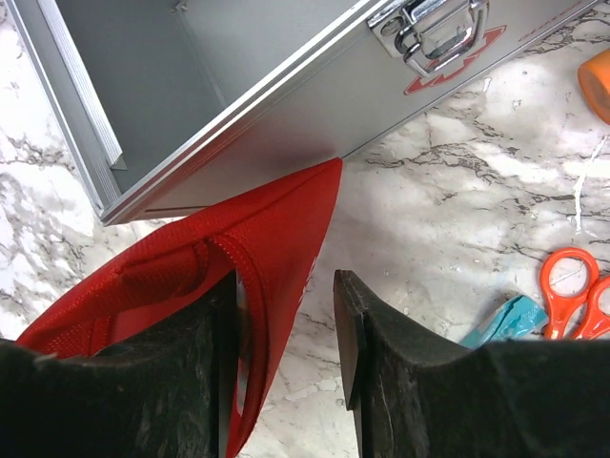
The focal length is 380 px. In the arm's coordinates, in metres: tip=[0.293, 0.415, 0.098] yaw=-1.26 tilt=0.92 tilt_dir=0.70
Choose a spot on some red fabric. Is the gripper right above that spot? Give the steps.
Red fabric: pixel (265, 233)
Spot straight below the gripper: (353, 255)
Gap right in the image ≈ 0.006 m (measured in the arm's xy plane; from this camera angle, the point appears left of the landing spot)
Gap up in the image ≈ 0.019 m
Image right, in the arm's axes = (cos(yaw), sin(yaw)) = (cos(-1.26), sin(-1.26)) = (0.306, -0.952)
Image up, in the arm's axes = (-sin(yaw), cos(yaw)) = (0.952, 0.306)
Move = gap right × image right + gap up × image up = 0.006 × (0.306, -0.952) + 0.019 × (0.952, 0.306) = (0.020, 0.000) m
Goal = tip + move = (0.293, 0.415) + (0.020, 0.000) = (0.313, 0.415) m
Distance to move = √(0.020² + 0.000²) = 0.02000 m
Lined up (within 0.02 m)? 0.02000 ≥ 0.02, so no
